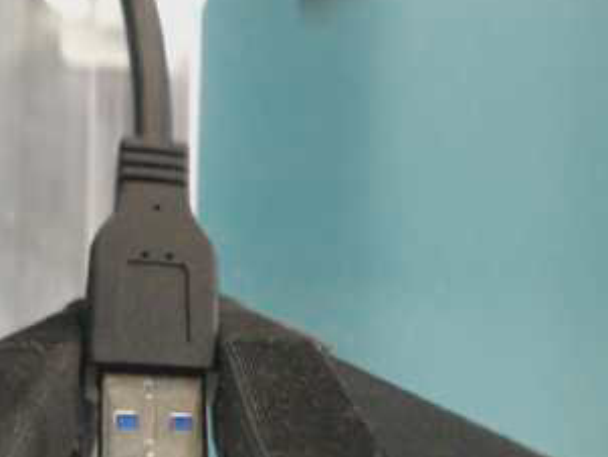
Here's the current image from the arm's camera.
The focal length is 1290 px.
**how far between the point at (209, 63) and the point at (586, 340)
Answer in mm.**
Best guess: 96 millimetres.

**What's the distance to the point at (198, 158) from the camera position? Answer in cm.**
I'd estimate 26.2 centimetres.

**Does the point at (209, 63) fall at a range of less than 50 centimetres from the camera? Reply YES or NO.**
YES

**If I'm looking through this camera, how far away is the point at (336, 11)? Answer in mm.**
Its depth is about 268 millimetres.

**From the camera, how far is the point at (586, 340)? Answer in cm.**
Estimated at 26.9 centimetres.

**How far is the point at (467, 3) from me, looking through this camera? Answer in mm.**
Maybe 272 millimetres.

